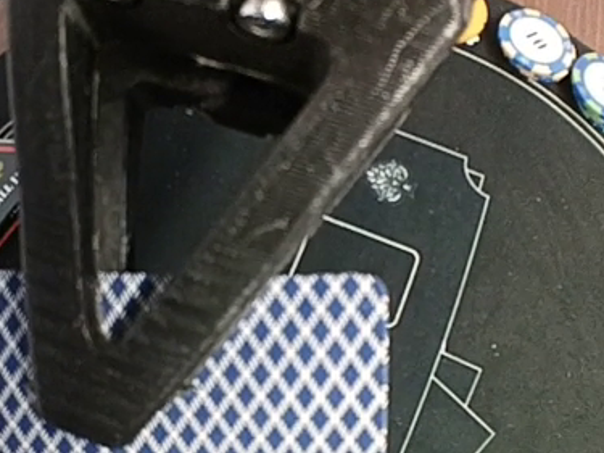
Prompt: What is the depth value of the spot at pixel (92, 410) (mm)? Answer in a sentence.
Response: Seen from the camera, the spot at pixel (92, 410) lies at a depth of 69 mm.

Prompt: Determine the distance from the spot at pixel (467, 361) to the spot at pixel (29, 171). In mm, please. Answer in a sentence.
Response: Between the spot at pixel (467, 361) and the spot at pixel (29, 171), the distance is 178 mm.

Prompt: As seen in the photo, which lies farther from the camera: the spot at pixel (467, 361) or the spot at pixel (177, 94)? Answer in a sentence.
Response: Out of the spot at pixel (467, 361) and the spot at pixel (177, 94), the one further from the camera is the spot at pixel (467, 361).

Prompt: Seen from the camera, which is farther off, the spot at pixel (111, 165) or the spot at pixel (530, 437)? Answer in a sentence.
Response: When the spot at pixel (111, 165) and the spot at pixel (530, 437) are compared by camera distance, the farther is the spot at pixel (530, 437).

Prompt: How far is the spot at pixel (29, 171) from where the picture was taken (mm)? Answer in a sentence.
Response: The camera depth at the spot at pixel (29, 171) is 68 mm.

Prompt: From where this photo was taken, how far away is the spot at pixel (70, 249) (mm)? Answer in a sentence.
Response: Along the camera's viewing axis, the spot at pixel (70, 249) is 69 mm out.

